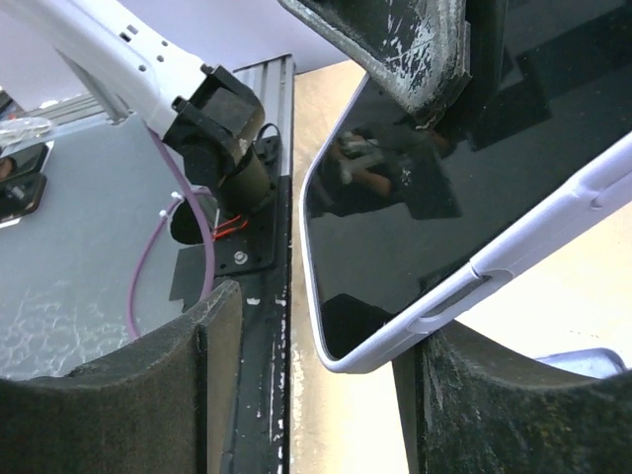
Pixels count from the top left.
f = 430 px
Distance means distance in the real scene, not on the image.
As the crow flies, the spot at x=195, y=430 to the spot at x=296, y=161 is 45.1 centimetres.
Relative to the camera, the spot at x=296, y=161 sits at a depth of 52.2 centimetres.
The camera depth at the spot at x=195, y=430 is 9.0 centimetres.
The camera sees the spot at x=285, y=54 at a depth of 67.0 centimetres.
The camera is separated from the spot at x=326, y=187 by 13.4 centimetres.
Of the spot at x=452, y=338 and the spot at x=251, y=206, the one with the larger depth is the spot at x=251, y=206.
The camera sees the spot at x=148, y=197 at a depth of 55.6 centimetres.
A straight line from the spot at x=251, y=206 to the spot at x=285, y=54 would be 32.6 centimetres long.
